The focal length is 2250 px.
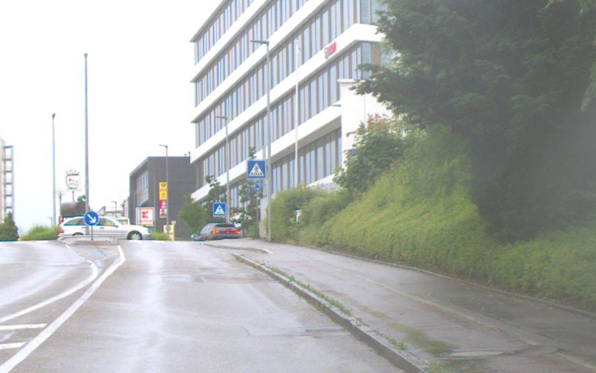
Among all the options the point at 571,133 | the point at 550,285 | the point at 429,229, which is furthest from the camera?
the point at 429,229

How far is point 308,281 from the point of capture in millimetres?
42194

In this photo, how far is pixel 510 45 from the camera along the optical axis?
3715cm

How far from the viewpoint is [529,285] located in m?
34.4

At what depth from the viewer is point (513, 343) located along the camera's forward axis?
2243 cm

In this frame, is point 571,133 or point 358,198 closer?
point 571,133

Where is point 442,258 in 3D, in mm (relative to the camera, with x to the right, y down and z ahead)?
(2968, 1454, 46355)

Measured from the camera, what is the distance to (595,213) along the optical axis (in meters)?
36.4

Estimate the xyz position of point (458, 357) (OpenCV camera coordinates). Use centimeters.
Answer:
(147, 155, 2054)

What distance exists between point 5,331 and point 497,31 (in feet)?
47.3

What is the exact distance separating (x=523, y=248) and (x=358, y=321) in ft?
25.4

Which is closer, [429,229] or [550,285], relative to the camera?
[550,285]

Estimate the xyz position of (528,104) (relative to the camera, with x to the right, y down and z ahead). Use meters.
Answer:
(3.74, -1.32, 36.67)

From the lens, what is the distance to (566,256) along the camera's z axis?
31786 millimetres

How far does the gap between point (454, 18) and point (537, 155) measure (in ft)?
8.60

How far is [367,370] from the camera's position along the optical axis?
20.8 metres

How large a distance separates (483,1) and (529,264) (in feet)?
16.9

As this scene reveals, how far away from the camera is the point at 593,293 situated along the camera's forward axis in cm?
2906

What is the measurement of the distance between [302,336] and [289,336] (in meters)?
0.41

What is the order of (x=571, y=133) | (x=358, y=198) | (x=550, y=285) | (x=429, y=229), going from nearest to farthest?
(x=550, y=285)
(x=571, y=133)
(x=429, y=229)
(x=358, y=198)

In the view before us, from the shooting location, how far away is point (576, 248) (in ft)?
105

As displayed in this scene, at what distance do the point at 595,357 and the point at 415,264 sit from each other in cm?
2880
